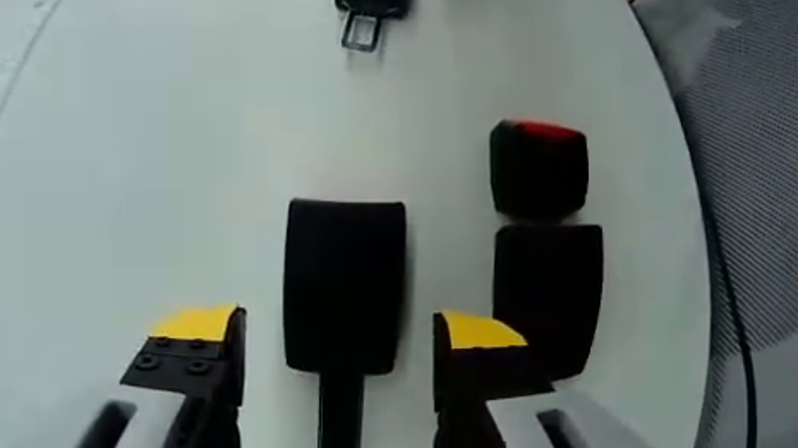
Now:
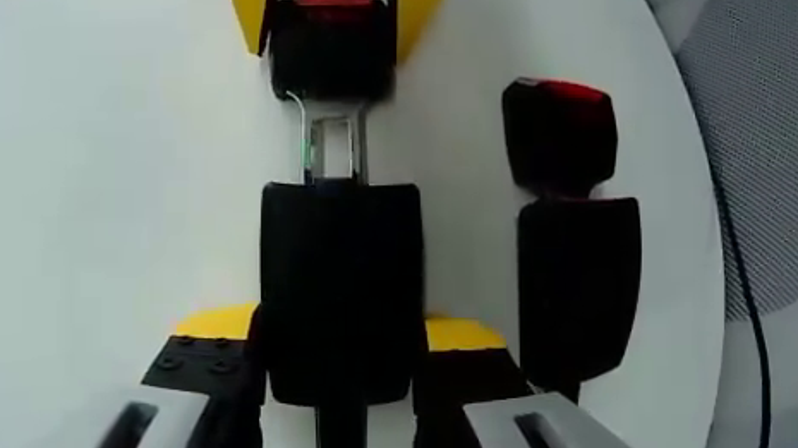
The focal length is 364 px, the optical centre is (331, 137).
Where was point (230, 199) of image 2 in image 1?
[264, 207]
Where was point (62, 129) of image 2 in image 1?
[123, 140]
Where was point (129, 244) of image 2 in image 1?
[178, 238]
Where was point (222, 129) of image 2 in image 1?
[260, 151]
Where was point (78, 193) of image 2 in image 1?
[136, 194]
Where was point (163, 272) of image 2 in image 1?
[205, 261]
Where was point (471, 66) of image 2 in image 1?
[470, 107]
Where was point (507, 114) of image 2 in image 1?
[492, 149]
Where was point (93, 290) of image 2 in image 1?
[143, 273]
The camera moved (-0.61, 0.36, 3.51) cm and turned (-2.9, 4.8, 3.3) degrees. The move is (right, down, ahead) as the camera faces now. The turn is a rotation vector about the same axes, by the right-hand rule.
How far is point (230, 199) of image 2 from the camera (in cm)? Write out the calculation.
Same point in image 1: (264, 207)
Lens distortion: small
Corrected for the turn = (264, 207) rotated by (2.9, -4.8, -3.3) degrees = (236, 194)
Disparity in x = 236 - 230 = 6 px, too small to triangulate
Depth by eye ≈ 13.2 cm
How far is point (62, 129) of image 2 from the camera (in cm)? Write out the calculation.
Same point in image 1: (123, 140)
Lens distortion: too large to triangulate
Depth by eye ≈ 13.9 cm
